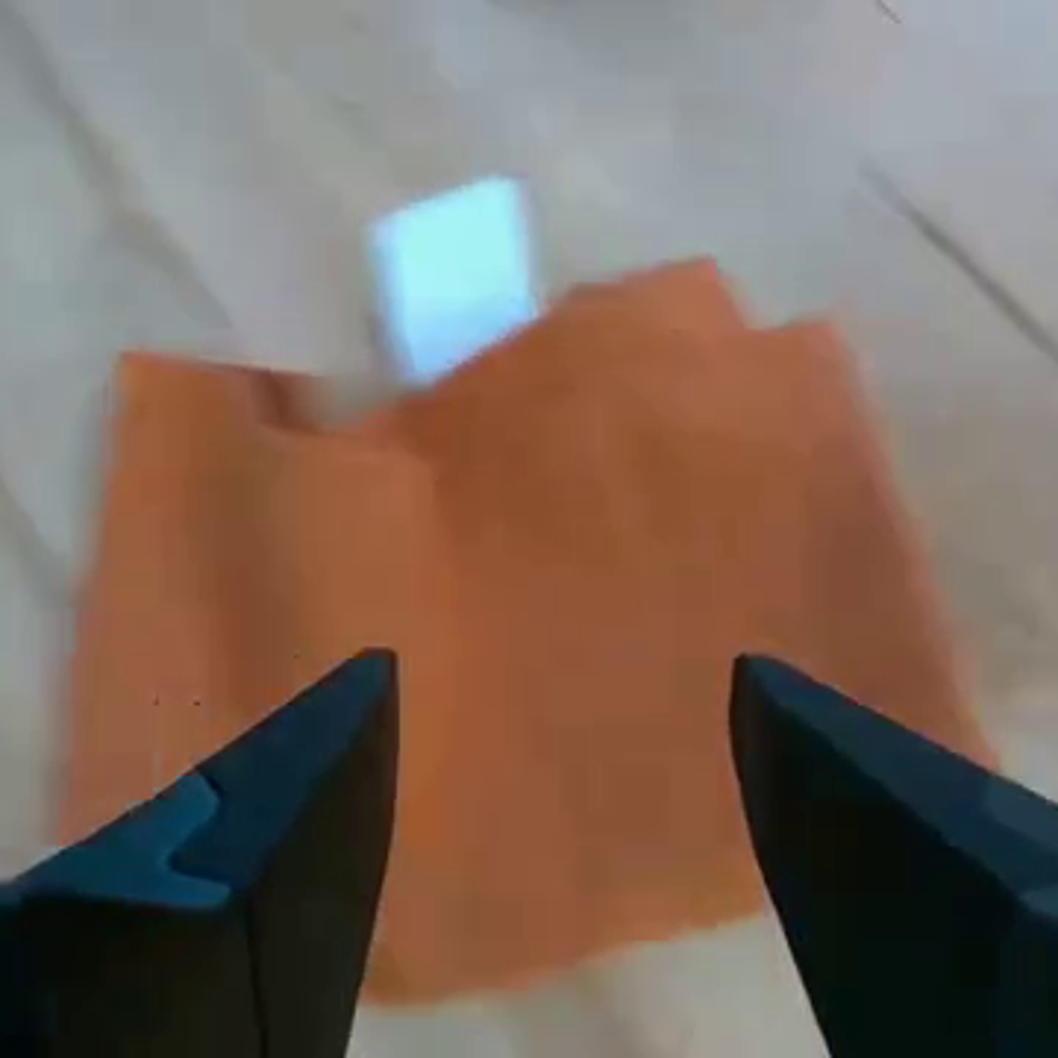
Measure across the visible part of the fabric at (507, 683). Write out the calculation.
Actual size: about 13.1 cm
Edge pixels: (456, 373), (555, 967)
Size in pixels = sqrt((555 - 456)^2 + (967 - 373)^2) = 602 px
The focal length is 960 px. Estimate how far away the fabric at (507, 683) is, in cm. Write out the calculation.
Distance from the camera = focal length * actual size / size in pixels = 960 * 13.1 / 602 = 20.9 cm
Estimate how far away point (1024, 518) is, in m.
0.171
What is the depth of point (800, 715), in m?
0.088
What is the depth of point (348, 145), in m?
0.226
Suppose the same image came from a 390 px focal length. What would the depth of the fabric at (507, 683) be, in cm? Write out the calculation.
Distance from the camera = focal length * actual size / size in pixels = 390 * 13.1 / 602 = 8.5 cm
